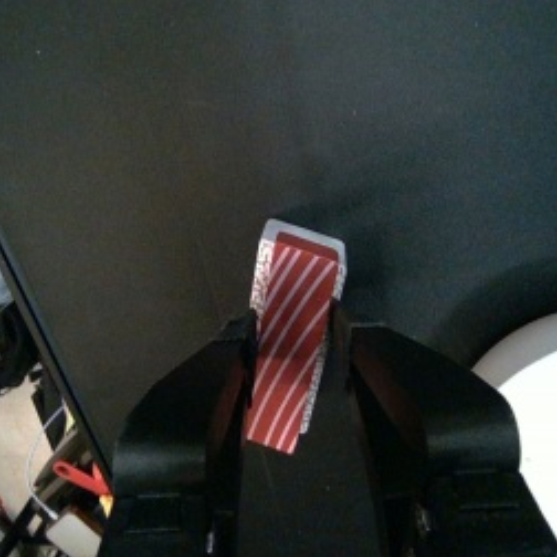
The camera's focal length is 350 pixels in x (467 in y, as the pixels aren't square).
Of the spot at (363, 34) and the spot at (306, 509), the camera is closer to the spot at (363, 34).
